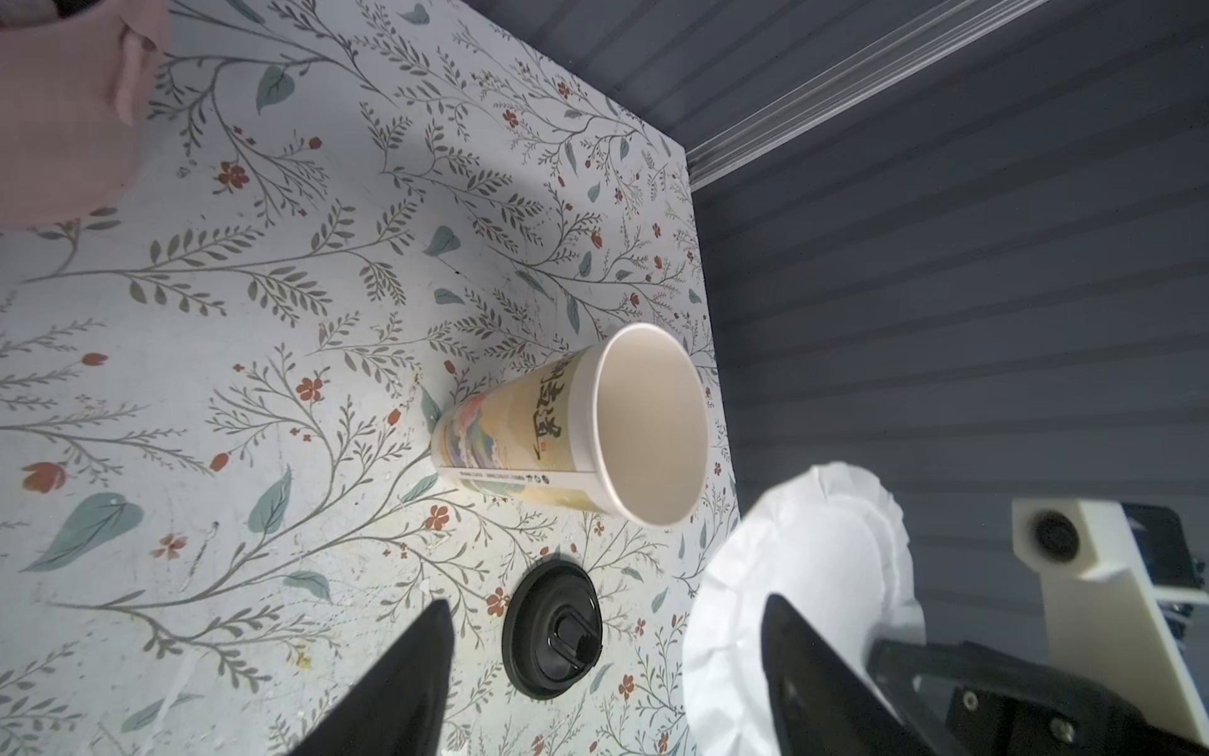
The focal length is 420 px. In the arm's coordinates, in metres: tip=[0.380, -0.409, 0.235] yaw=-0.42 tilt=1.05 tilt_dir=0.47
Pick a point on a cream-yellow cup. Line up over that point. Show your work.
Cream-yellow cup: pixel (589, 434)
Going straight down, the gripper lands at: (318, 553)
Gap right in the image ≈ 0.039 m
Gap up in the image ≈ 0.047 m
Image right, in the arm's axes = (cos(yaw), sin(yaw)) = (cos(-0.42), sin(-0.42)) = (0.913, -0.408)
Image up, in the arm's axes = (-sin(yaw), cos(yaw)) = (0.408, 0.913)
Move = gap right × image right + gap up × image up = 0.039 × (0.913, -0.408) + 0.047 × (0.408, 0.913) = (0.055, 0.027) m
Target = tip + move = (0.380, -0.409) + (0.055, 0.027) = (0.435, -0.382) m
Distance to move = √(0.055² + 0.027²) = 0.061 m
Lined up before moving (within 0.02 m)? 0.061 ≥ 0.02, so no
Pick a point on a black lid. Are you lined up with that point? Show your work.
Black lid: pixel (551, 620)
Going straight down, the gripper lands at: (318, 553)
Gap right in the image ≈ 0.151 m
Gap up in the image ≈ -0.053 m
Image right, in the arm's axes = (cos(yaw), sin(yaw)) = (cos(-0.42), sin(-0.42)) = (0.913, -0.408)
Image up, in the arm's axes = (-sin(yaw), cos(yaw)) = (0.408, 0.913)
Move = gap right × image right + gap up × image up = 0.151 × (0.913, -0.408) + (-0.053) × (0.408, 0.913) = (0.116, -0.110) m
Target = tip + move = (0.380, -0.409) + (0.116, -0.110) = (0.496, -0.519) m
Distance to move = √(0.116² + (-0.110)²) = 0.160 m
Lined up (within 0.02 m)? 0.160 ≥ 0.02, so no
